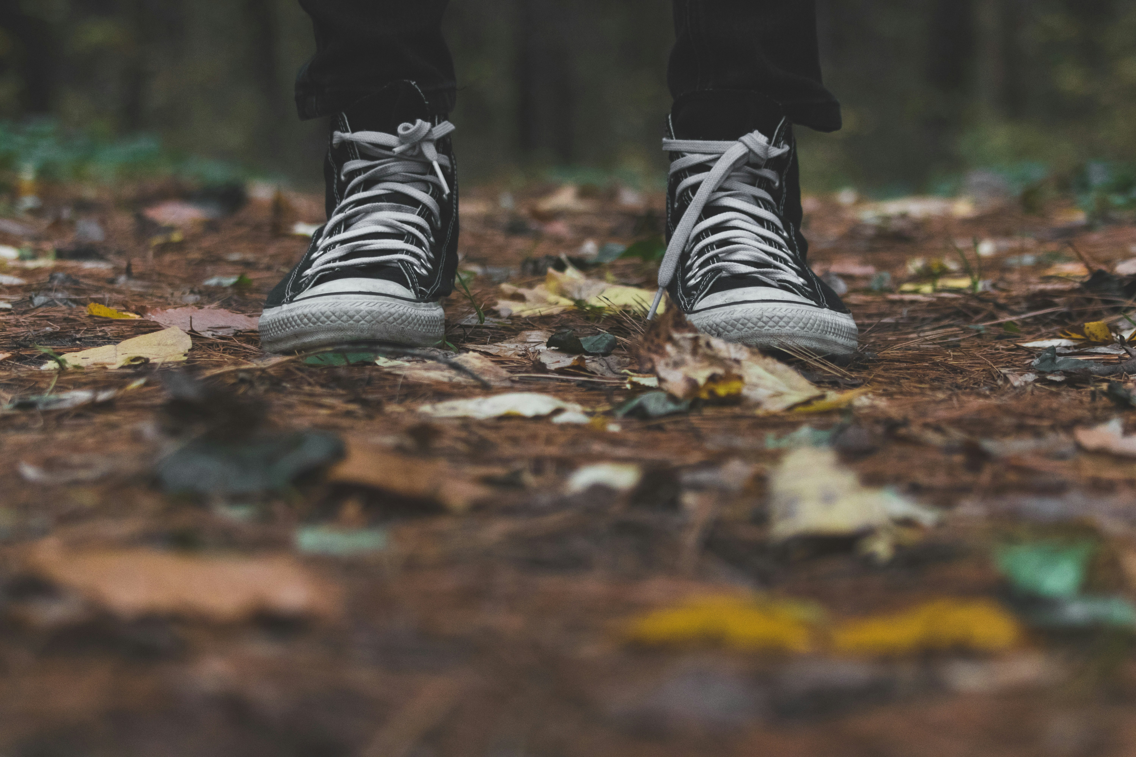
> Distance, the yellow leaf @ 732,623 to the rolled pant cuff @ 352,95, in inches? Number only.
18.2
> Could you tell me how far apart the black high-top sneaker @ 376,234 and the fallen leaf @ 185,582 really are, in inches? Number only.
13.9
> The length of the fallen leaf @ 185,582 is what, in inches? Number only.
4.5
